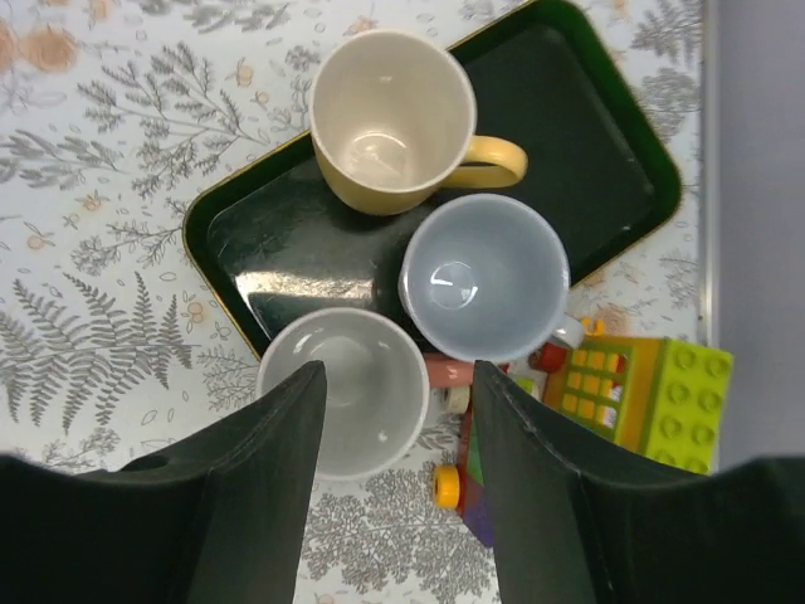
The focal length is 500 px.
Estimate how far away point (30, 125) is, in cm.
31.0
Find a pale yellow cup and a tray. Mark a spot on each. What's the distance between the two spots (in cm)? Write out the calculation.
Pale yellow cup: pixel (393, 97), depth ≈ 28.1 cm
Tray: pixel (281, 251), depth ≈ 32.8 cm
Offset across the image ≈ 11.1 cm
Depth offset = 32.8 − 28.1 = 4.7 cm
Straight-line distance = √(offset across the image² + depth offset²) = √(11.1² + 4.7²) = 12.1 cm
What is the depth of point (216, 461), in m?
0.074
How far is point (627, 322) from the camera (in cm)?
36.6
